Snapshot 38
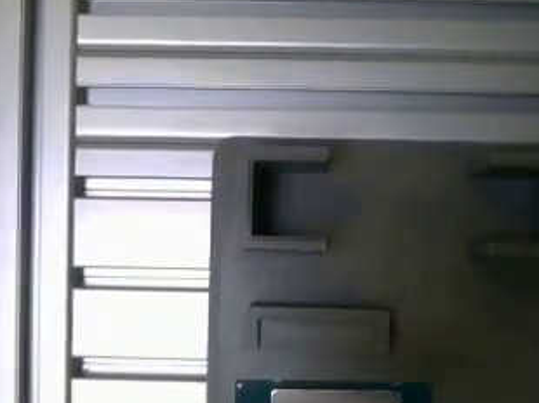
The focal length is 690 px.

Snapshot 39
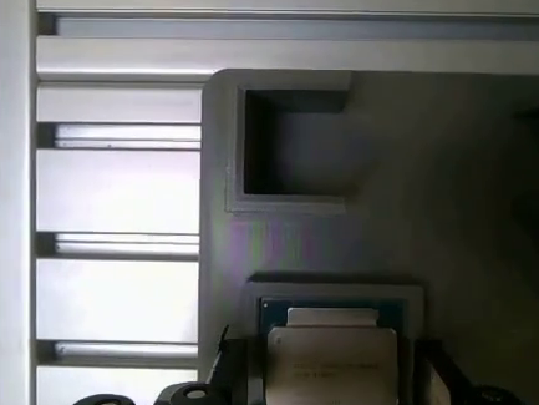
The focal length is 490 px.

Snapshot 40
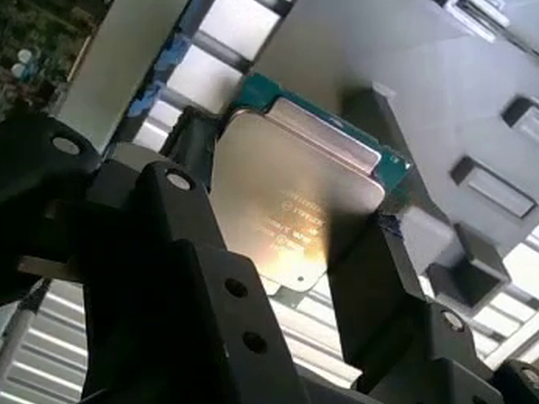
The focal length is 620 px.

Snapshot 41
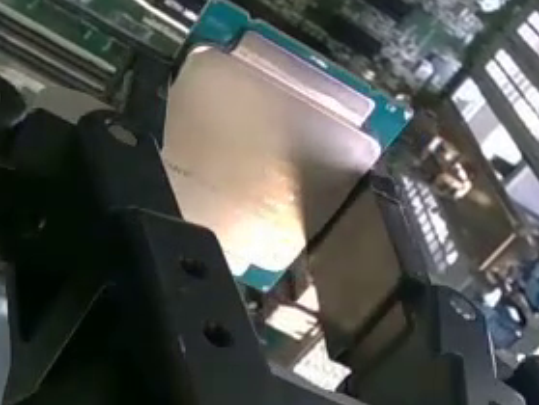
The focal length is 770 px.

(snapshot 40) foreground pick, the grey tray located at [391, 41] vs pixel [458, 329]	Pixel [458, 329].
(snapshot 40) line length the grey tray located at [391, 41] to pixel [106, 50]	21.1 centimeters.
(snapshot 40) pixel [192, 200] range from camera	10.5 centimeters.
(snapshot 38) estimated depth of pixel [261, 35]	30.5 centimeters.
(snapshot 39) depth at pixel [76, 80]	18.2 centimeters.
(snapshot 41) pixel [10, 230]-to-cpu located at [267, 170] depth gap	3.9 centimeters.
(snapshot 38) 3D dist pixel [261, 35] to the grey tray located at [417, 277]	12.4 centimeters.
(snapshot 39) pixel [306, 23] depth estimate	17.4 centimeters.
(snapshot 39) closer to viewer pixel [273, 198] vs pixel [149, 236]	Pixel [273, 198].
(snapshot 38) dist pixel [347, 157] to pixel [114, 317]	12.3 centimeters.
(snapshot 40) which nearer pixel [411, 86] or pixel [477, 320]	Pixel [411, 86].
